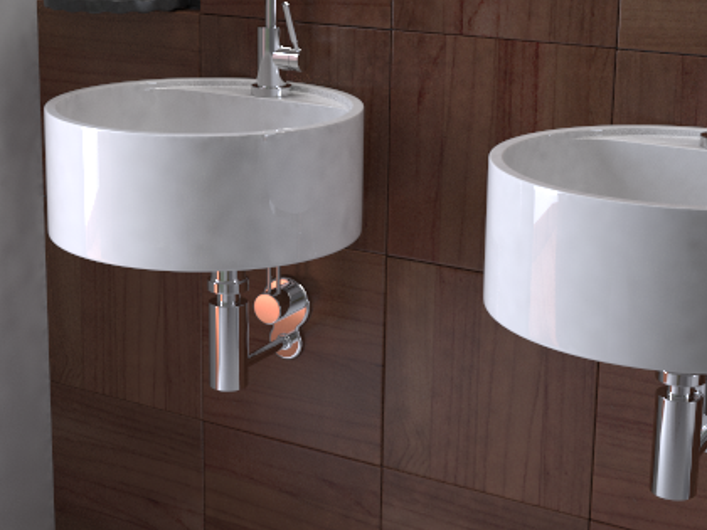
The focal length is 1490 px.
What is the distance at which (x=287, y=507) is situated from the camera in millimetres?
2292

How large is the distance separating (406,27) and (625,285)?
2.11 ft

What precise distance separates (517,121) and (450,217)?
17 cm

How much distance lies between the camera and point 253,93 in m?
2.05

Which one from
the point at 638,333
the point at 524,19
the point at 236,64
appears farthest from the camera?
the point at 236,64

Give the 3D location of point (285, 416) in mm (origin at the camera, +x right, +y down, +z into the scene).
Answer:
(-103, 226, 2248)

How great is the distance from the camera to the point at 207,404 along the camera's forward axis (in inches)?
91.3

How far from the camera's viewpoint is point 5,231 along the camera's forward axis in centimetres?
233

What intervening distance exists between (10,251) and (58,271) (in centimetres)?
10

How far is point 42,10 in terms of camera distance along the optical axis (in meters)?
2.30

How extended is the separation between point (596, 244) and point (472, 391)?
63 centimetres

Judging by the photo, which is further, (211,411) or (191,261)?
(211,411)

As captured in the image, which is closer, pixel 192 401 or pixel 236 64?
pixel 236 64

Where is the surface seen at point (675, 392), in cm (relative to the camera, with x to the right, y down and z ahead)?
(37, 15, 174)

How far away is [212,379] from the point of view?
2067 millimetres

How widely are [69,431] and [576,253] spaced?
1241 millimetres

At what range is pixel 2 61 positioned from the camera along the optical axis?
7.40 ft

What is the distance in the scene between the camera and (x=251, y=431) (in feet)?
7.51

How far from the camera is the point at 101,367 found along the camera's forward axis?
2.42 meters

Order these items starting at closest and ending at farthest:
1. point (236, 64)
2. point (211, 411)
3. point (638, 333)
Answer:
point (638, 333), point (236, 64), point (211, 411)

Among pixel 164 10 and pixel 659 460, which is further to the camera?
pixel 164 10

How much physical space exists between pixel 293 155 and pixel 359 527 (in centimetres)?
69

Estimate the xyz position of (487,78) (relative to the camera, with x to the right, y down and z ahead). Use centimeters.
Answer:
(17, -24, 195)
